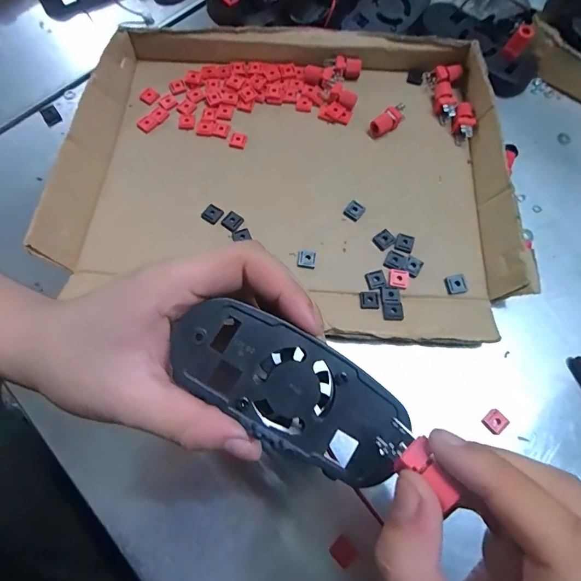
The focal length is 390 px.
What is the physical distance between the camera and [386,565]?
0.128 meters

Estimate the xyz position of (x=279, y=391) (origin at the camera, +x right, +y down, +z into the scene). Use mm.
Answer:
(-5, 45, 170)

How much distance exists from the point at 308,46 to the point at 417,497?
0.356 m

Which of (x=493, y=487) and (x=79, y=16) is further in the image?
(x=79, y=16)

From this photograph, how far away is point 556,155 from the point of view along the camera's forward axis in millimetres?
332

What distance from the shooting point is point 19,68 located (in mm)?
357

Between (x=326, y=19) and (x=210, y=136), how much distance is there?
0.155m

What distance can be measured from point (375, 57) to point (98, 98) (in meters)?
0.239

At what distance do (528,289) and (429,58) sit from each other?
223 millimetres

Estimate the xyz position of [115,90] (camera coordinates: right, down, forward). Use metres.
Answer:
(-0.149, -0.170, 0.327)

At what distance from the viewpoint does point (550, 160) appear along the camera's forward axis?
33.0 centimetres

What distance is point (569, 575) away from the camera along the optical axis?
10.7 cm

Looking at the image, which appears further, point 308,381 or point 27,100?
point 27,100

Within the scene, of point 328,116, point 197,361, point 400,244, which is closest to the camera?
point 197,361

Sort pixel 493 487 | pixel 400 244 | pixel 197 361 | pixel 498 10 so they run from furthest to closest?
pixel 498 10, pixel 400 244, pixel 197 361, pixel 493 487

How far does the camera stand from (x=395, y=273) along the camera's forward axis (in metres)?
0.285

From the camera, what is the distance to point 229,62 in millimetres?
354

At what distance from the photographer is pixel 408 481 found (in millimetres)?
132

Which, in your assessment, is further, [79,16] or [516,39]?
[79,16]

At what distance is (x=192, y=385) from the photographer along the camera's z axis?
0.167m

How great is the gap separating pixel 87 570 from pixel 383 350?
0.379m

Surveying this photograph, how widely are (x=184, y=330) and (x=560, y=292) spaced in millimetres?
282

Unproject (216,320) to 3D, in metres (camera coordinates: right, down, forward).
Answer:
(-0.033, 0.013, 0.170)
